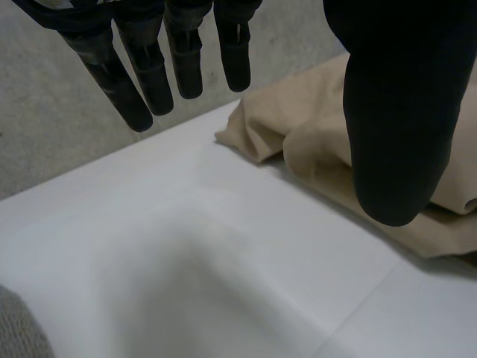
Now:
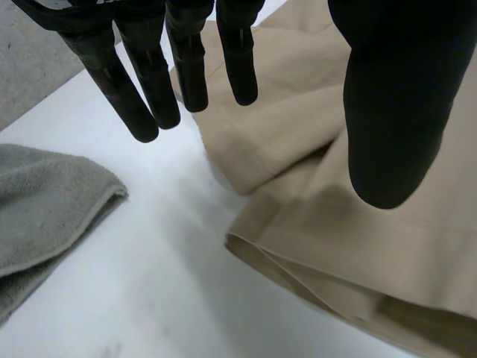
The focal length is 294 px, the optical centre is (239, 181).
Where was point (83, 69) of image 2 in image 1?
[75, 169]
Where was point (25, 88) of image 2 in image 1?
[0, 179]
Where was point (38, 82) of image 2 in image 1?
[18, 175]
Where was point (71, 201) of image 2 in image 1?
out of view
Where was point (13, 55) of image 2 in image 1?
[0, 144]
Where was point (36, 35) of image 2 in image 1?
[34, 129]
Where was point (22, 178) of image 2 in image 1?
out of view
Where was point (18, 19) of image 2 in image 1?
[21, 112]
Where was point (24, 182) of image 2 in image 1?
out of view
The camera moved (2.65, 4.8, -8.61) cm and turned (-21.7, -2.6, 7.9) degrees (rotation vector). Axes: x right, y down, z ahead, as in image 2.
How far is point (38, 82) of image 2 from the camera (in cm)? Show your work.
Match in image 1: (18, 175)
Lens distortion: small
Without the rotation = (18, 175) rotated by (21.7, 2.6, -7.9) degrees = (19, 92)
Parallax in x = 19 - 38 = -19 px
Pixels from centre = 19 - 239 = -220 px
Depth = (focal length * move right - pixels from centre * move ahead) / parallax = (294 * 2.65 - (-220) * (-8.61)) / (-19) = (779.1 - 1894.2) / (-19) = -1115.1 / (-19) = 58.7 cm
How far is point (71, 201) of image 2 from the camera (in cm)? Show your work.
Match in image 1: out of view, so can't triangulate
Depth by eye ~ 29.7 cm
